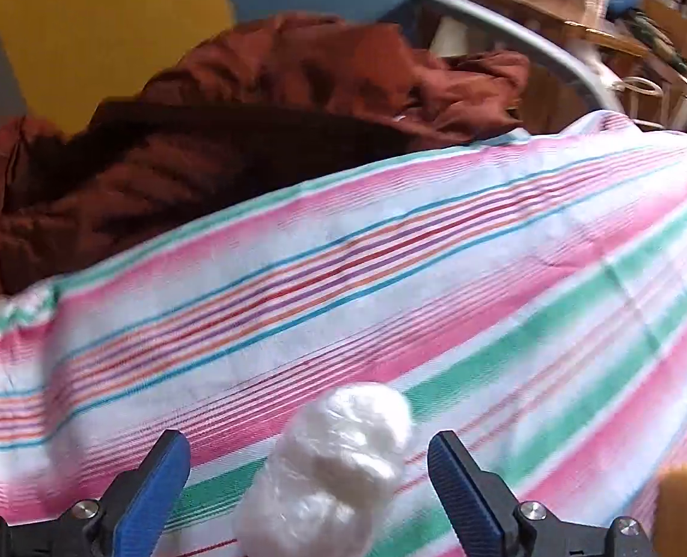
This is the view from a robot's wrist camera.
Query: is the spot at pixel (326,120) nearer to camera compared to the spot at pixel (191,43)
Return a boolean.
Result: true
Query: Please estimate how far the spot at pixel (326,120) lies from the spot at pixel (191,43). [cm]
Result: about 45.3 centimetres
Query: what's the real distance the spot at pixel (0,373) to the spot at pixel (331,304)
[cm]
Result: about 18.6 centimetres
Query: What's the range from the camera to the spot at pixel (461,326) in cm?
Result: about 15.4 centimetres
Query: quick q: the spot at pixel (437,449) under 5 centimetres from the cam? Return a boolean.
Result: false
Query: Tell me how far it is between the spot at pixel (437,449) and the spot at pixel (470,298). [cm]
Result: about 7.9 centimetres
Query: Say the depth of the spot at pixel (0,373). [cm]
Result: about 13.1 centimetres
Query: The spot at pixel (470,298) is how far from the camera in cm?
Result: about 16.2 centimetres
